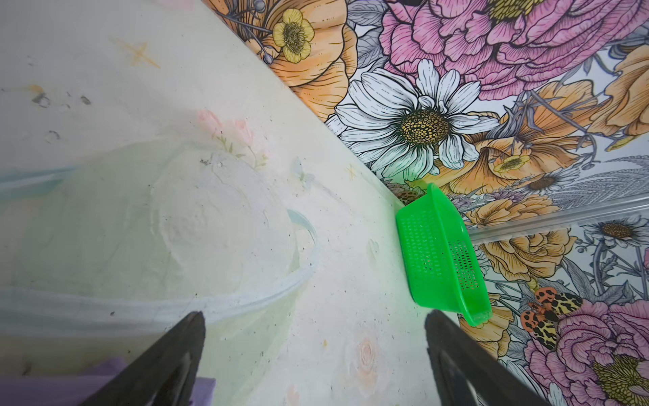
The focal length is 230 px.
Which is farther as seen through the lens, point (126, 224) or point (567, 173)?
point (567, 173)

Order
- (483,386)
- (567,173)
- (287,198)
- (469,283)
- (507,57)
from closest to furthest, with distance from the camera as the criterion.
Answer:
(483,386) < (287,198) < (507,57) < (567,173) < (469,283)

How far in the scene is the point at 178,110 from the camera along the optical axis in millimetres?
198

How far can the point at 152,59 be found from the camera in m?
0.193

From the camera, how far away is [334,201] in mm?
350

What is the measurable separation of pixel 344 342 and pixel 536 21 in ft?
1.507

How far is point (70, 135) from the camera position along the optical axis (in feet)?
0.456

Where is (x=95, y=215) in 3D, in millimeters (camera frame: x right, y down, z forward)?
(-133, 11, 137)

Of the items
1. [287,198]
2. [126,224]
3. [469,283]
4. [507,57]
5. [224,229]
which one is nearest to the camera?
[126,224]

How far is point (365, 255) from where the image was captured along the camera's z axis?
37.4 cm

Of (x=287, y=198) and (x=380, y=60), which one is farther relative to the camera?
(x=380, y=60)

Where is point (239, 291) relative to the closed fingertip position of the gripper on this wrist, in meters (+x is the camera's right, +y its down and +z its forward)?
(-0.064, 0.025, 0.097)

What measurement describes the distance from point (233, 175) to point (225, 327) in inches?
4.84

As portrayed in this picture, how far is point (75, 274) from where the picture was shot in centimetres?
12.4

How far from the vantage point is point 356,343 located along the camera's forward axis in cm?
28.9

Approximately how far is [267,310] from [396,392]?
0.844 ft

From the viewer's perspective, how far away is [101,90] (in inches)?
6.25

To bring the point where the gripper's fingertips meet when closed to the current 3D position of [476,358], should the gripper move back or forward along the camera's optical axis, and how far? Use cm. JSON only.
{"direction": "back", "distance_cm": 2.6}

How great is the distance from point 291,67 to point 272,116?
0.369 ft

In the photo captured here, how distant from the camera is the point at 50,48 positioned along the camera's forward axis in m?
0.144

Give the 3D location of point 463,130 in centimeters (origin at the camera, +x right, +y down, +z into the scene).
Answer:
(29.2, -12.0, 45.0)

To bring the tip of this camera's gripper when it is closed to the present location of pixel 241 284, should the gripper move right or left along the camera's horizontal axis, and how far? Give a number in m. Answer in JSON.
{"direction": "left", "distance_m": 0.063}

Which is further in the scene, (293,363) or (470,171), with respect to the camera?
(470,171)

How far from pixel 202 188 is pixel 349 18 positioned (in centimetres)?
27.9

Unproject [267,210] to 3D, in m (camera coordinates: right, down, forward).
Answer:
(-0.052, 0.015, 0.243)

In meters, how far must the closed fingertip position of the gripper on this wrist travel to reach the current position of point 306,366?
0.164

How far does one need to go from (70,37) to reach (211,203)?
0.137 meters
